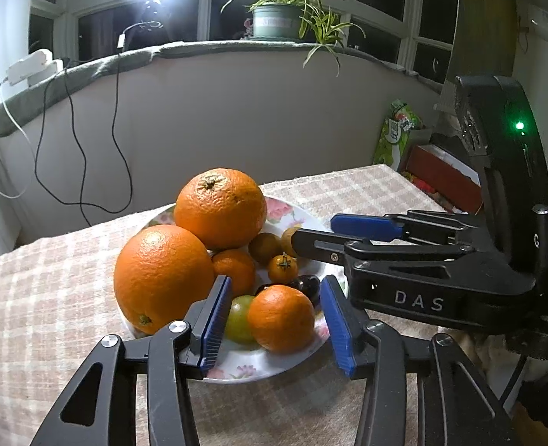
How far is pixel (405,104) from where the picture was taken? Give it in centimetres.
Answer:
~65.1 centimetres.
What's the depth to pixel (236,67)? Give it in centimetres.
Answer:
~42.8 centimetres.
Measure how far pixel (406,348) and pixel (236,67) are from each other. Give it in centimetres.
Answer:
~53.7 centimetres.
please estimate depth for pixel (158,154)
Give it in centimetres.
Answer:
~47.1 centimetres.
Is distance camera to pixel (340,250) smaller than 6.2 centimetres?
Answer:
No.
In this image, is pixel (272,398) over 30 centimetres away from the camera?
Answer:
No.
